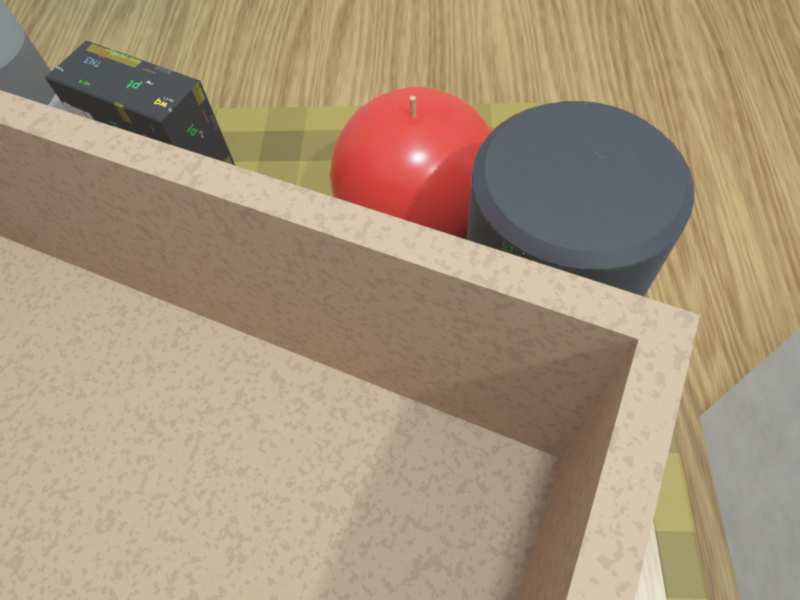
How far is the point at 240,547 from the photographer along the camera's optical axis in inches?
9.92

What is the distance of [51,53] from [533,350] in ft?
5.113

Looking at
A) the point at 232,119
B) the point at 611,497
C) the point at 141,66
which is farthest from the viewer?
the point at 232,119

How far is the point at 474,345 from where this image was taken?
206 millimetres

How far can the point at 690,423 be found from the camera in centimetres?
88.4

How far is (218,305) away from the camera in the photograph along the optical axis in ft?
0.929

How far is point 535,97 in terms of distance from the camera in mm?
1230

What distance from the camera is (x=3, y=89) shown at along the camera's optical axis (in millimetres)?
304

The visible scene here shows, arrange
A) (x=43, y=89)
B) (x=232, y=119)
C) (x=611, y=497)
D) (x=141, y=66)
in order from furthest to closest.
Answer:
(x=232, y=119) → (x=43, y=89) → (x=141, y=66) → (x=611, y=497)

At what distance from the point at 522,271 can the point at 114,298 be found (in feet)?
0.760

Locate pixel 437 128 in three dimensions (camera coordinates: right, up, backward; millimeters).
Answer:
(16, 74, -264)

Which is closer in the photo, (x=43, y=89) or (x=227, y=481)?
(x=227, y=481)

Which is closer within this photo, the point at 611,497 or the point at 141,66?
the point at 611,497

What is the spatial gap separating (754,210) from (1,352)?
113.2 centimetres

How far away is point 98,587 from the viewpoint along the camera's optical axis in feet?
0.810

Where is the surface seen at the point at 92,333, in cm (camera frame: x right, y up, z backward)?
(-15.5, -1.7, -30.6)

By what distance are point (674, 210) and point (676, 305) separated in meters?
0.864

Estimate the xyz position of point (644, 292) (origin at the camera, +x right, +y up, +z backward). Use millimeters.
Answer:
(89, 3, -221)

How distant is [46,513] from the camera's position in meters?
0.263

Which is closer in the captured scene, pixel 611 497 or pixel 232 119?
pixel 611 497

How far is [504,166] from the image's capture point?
0.207 meters

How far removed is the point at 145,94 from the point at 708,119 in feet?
3.845

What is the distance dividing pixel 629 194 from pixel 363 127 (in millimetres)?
125
